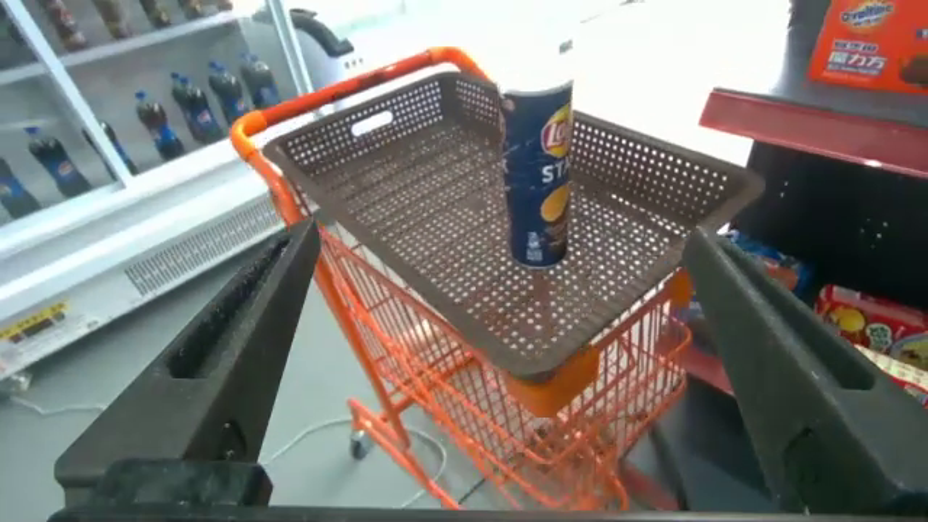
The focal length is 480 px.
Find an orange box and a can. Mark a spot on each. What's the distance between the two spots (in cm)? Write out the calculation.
Orange box: at (872, 48), depth ≈ 48.0 cm
Can: at (537, 110), depth ≈ 40.1 cm
Difference in the image plane ≈ 36.9 cm
Depth difference = 48.0 - 40.1 = 7.9 cm
Straight-line distance = √(difference in the image plane² + depth difference²) = √(36.9² + 7.9²) = 37.7 cm
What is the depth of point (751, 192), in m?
0.48
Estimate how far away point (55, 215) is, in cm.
131.6
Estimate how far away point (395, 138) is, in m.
0.77
